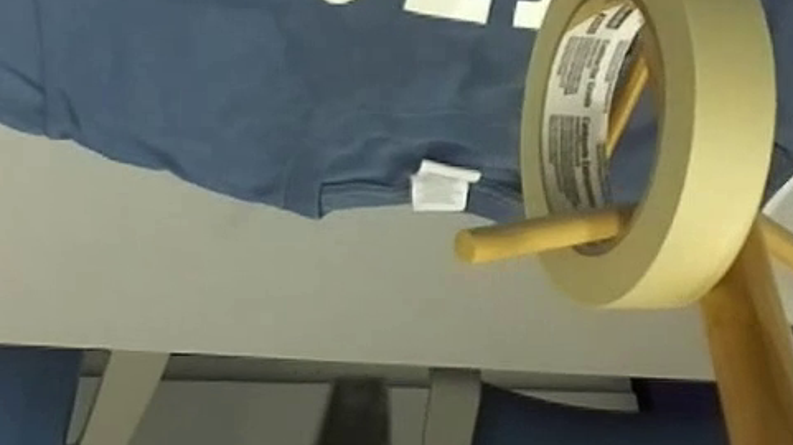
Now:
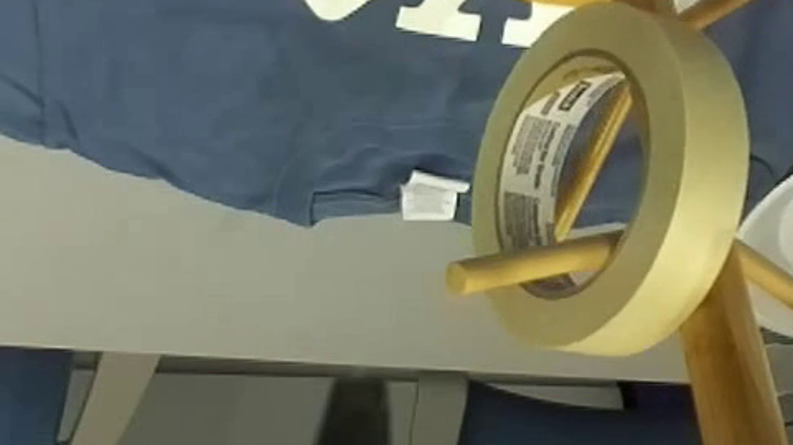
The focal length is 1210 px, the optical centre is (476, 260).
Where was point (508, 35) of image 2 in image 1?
[519, 17]
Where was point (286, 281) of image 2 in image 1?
[294, 275]
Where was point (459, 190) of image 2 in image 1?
[470, 178]
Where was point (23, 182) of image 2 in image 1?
[26, 174]
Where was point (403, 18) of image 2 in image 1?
[411, 1]
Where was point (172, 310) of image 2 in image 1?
[179, 306]
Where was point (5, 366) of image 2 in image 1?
[13, 369]
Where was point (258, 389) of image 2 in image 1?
[269, 396]
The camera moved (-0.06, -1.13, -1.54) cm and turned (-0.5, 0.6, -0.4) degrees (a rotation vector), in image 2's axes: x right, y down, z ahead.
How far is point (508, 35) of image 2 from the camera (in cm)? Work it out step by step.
In image 1: (519, 17)
Lens distortion: small
With the camera's turn undone = (519, 17) rotated by (0.5, -0.6, 0.4) degrees = (508, 6)
Disparity in y = 6 - 35 = -29 px
Pixels from centre = 6 - 260 = -254 px
Depth = (focal length * move down - pixels from centre * move ahead) / disparity = (1210 * (-1.13) - (-254) * (-1.54)) / (-29) = (-1367.3 - 391.16) / (-29) = -1758.46 / (-29) = 60.6 cm
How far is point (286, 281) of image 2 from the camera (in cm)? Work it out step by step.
In image 1: (294, 275)
Lens distortion: small
With the camera's turn undone = (294, 275) rotated by (0.5, -0.6, 0.4) degrees = (281, 263)
Disparity in y = 263 - 281 = -18 px
Pixels from centre = 263 - 260 = 3 px
Depth = (focal length * move down - pixels from centre * move ahead) / disparity = (1210 * (-1.13) - 3 * (-1.54)) / (-18) = (-1367.3 - (-4.62)) / (-18) = -1362.68 / (-18) = 75.7 cm
